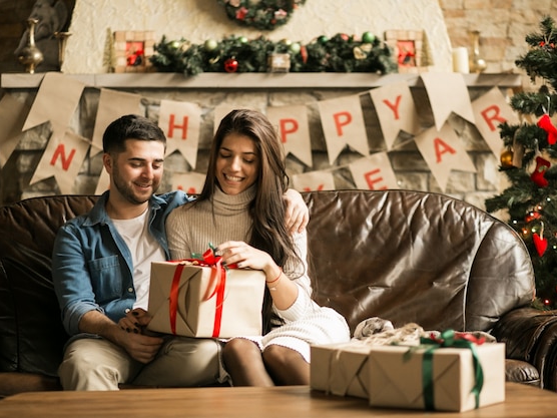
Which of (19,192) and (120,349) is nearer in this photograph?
(120,349)

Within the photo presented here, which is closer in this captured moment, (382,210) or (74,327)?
(74,327)

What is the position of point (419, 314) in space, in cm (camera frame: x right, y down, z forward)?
(48, 36, 299)

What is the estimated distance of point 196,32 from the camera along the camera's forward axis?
14.8 feet

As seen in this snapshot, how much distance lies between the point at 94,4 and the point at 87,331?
2.50 m

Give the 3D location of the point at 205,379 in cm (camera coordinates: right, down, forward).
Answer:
(-20, 47, 241)

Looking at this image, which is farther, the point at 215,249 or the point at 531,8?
the point at 531,8

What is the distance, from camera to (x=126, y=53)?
4458 millimetres

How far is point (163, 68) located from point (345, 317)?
6.45 ft

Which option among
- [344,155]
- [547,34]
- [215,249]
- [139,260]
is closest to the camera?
[215,249]

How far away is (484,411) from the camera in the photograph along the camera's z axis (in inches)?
63.3

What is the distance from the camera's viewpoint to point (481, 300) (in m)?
3.02

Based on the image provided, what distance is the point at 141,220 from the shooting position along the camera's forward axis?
2.78 meters

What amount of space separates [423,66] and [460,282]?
182cm

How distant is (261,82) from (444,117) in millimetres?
925

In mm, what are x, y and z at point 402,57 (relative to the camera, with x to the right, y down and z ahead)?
(644, -787, 4538)

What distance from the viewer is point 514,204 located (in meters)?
3.75

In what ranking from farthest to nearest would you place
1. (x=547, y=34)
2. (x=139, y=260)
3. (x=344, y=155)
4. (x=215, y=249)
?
(x=344, y=155) > (x=547, y=34) > (x=139, y=260) > (x=215, y=249)

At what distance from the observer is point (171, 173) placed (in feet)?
14.5

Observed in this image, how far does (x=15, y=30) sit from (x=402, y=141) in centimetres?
223

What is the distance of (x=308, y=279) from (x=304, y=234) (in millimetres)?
147

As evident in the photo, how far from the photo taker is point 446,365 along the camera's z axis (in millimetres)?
1611

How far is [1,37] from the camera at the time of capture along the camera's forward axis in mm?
4869
